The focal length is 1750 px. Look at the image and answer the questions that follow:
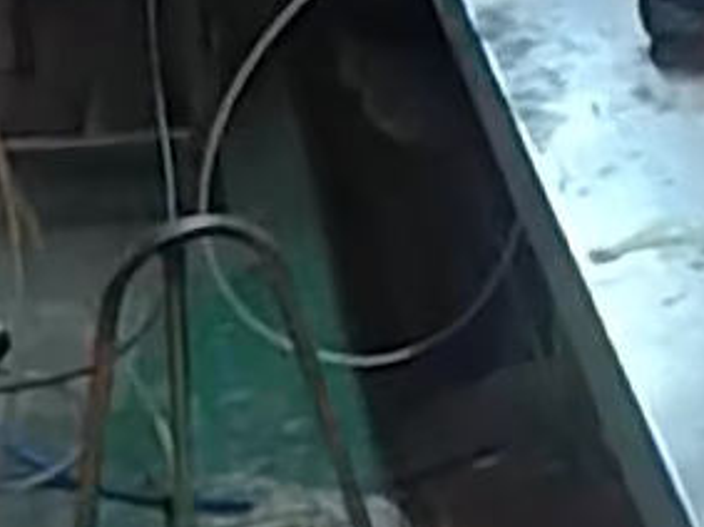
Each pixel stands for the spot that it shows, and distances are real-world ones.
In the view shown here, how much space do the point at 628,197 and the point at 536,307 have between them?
0.985m

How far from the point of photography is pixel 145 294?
1688 mm

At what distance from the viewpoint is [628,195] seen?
0.941 m

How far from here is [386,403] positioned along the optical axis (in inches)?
78.68

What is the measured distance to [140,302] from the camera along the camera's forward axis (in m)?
1.692

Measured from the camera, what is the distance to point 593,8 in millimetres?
1109

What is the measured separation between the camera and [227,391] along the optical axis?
6.887 feet

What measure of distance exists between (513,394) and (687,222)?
1.081m

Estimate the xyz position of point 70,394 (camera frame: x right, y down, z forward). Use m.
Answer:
(-0.316, 0.146, 1.979)

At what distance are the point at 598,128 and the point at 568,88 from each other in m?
0.051

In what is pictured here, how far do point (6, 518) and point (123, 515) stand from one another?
154 mm

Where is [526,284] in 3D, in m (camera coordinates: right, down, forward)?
(0.189, 0.022, 1.899)

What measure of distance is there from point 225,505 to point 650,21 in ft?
3.359

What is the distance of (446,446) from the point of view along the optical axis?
2020 mm

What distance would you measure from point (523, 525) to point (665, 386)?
1.252 meters

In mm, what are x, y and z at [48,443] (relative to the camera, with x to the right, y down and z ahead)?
(-343, 203, 1994)

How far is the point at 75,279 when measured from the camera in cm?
242.5

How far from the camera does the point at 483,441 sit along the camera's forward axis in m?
2.015
